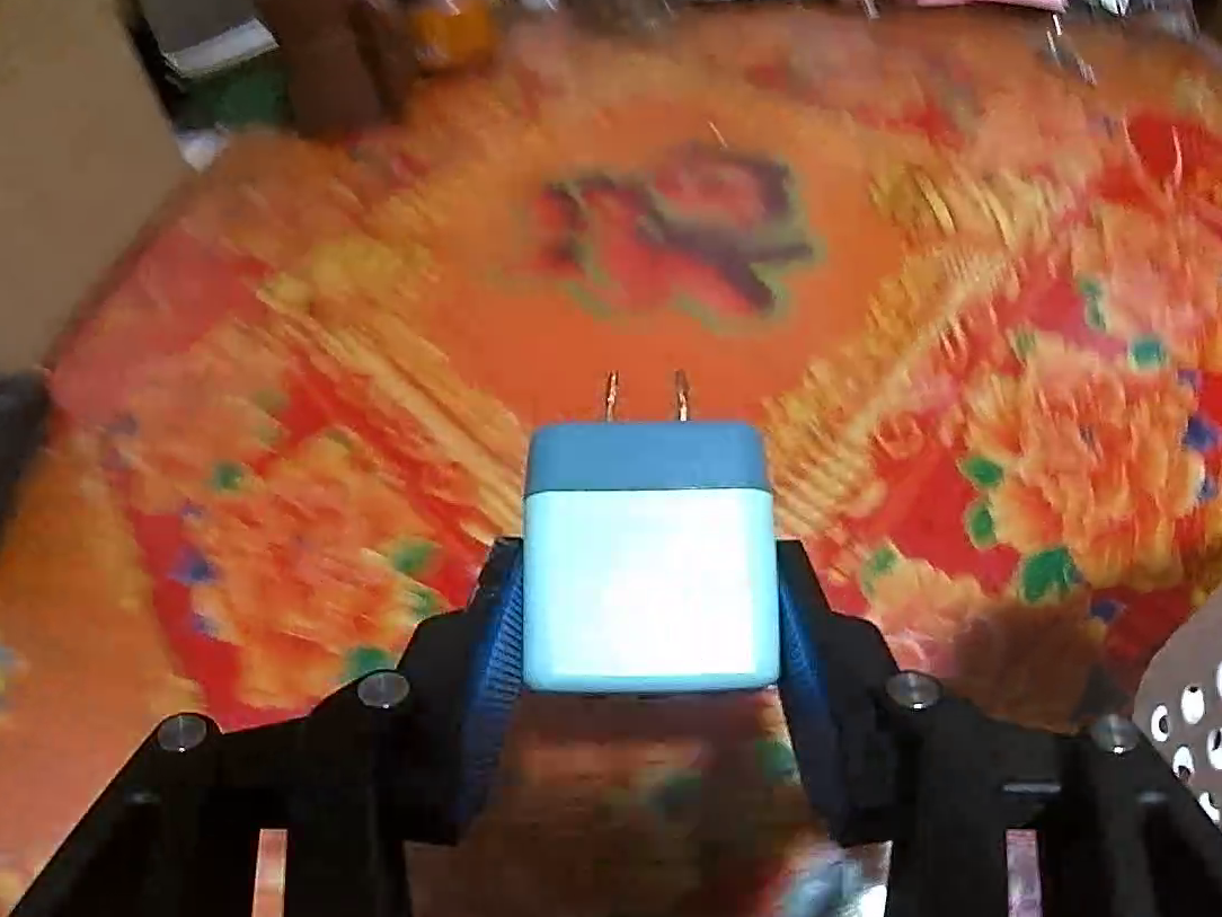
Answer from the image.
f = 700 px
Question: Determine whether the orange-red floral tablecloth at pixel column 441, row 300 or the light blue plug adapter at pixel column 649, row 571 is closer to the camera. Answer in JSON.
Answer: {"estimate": "light blue plug adapter"}

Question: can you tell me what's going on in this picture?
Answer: a black gripper is holding a small charger over a table covered with a bright orange and red flowery cloth.

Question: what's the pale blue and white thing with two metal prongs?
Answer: a plug adapter

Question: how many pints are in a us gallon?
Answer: there are 8 pints in a us gallon.

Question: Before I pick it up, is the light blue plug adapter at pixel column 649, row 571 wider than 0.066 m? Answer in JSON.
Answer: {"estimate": false}

